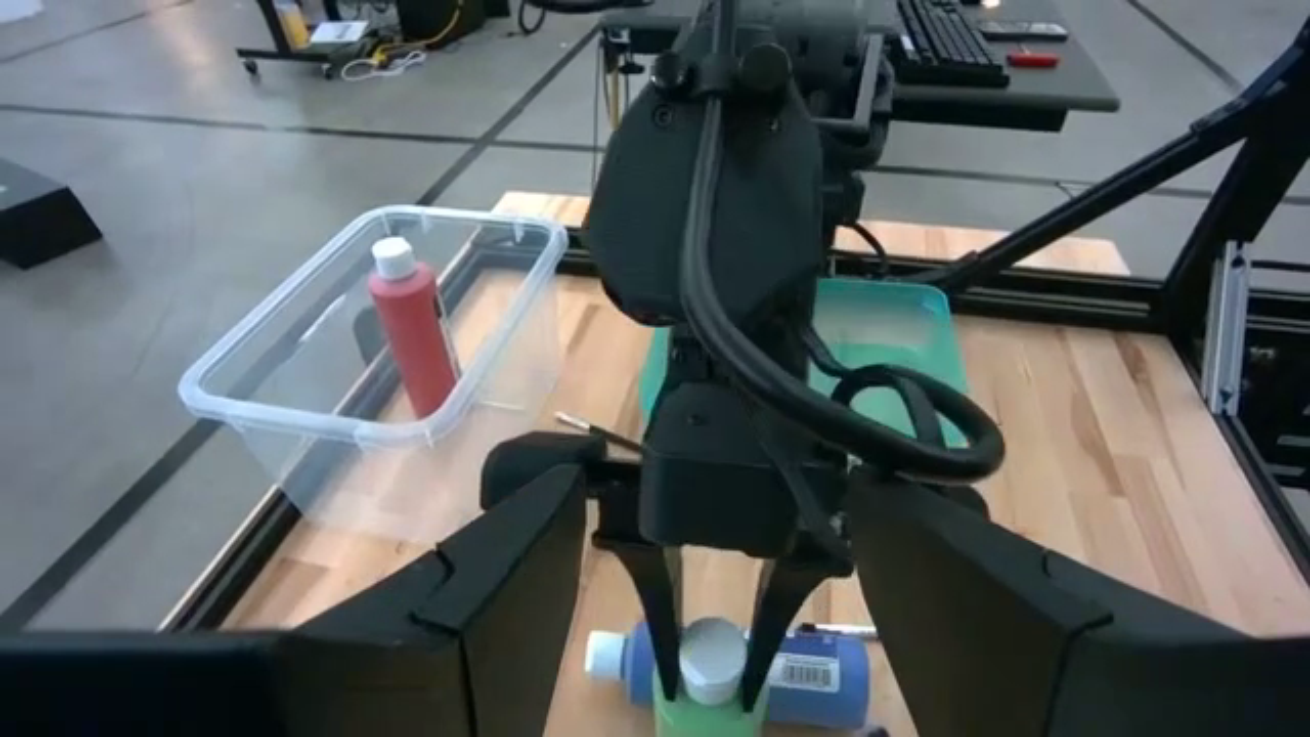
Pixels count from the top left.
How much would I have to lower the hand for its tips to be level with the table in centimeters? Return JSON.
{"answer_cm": 33.7}

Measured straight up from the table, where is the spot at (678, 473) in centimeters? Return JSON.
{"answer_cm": 28.1}

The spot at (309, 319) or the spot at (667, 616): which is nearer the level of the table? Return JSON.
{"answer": "spot at (309, 319)"}

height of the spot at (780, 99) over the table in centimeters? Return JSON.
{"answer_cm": 36.0}

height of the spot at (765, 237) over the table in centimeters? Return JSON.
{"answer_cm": 33.8}

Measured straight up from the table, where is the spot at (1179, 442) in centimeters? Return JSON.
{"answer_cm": 0.0}

